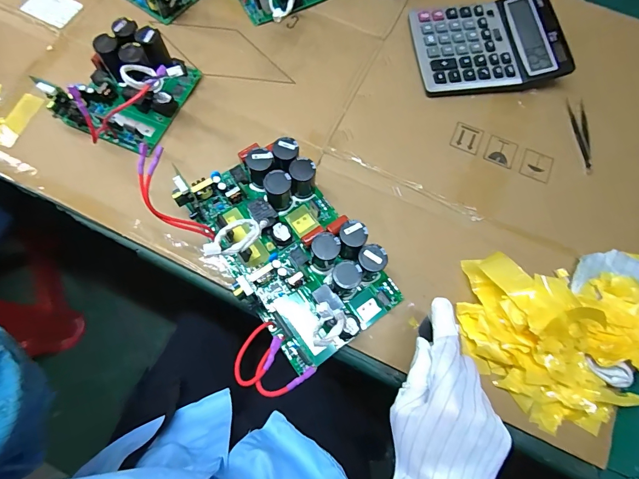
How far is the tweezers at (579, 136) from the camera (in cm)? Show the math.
Edges: (567, 99), (587, 173)
Real size parallel to the image plane ≈ 9.8 cm
Size in the image = sqrt((587 - 567)^2 + (173 - 99)^2) = 77 px
Focal length ≈ 360 px
Depth = focal length * real size / size in the image = 360 * 9.8 / 77 = 45.8 cm
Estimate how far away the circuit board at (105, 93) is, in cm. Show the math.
Edges: (32, 79), (201, 75)
Real size parallel to the image plane ≈ 20.4 cm
Size in the image = sqrt((201 - 32)^2 + (79 - 75)^2) = 169 px
Depth = focal length * real size / size in the image = 360 * 20.4 / 169 = 43.5 cm
